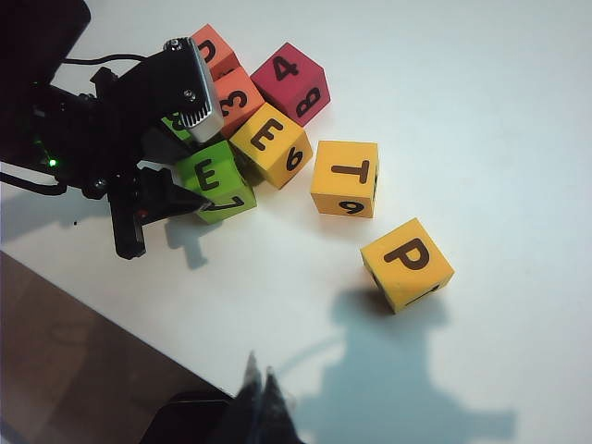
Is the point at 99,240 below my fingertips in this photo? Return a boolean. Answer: false
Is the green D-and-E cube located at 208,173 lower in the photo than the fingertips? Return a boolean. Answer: false
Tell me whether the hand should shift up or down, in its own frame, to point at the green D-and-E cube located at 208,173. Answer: down
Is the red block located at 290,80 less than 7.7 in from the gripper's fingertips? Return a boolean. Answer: false
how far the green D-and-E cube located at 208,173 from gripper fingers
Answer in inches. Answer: 11.8
